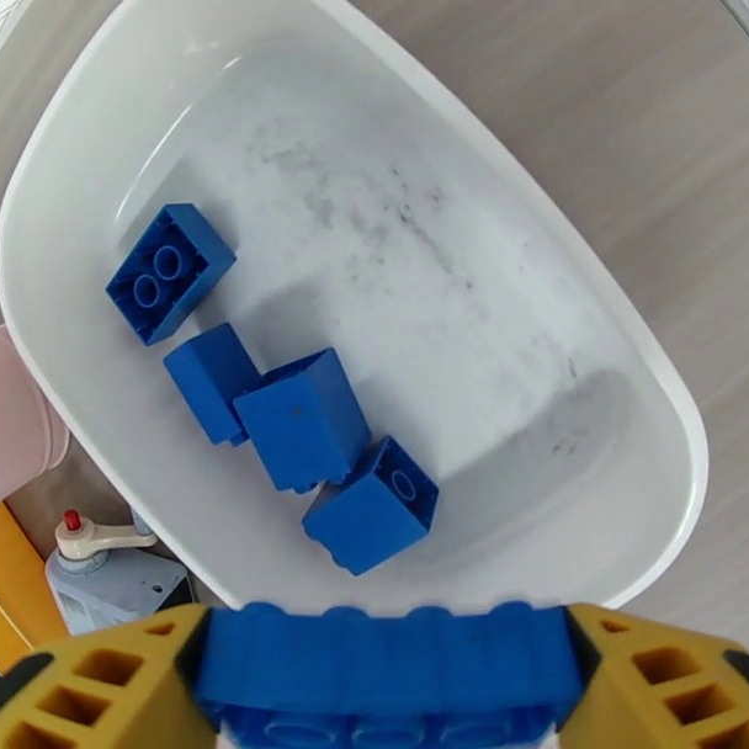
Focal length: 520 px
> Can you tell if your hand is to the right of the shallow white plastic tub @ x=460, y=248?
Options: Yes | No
No
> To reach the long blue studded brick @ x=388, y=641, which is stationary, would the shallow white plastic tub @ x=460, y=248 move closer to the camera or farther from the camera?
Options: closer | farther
closer
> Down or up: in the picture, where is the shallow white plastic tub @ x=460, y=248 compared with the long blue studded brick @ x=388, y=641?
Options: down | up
up
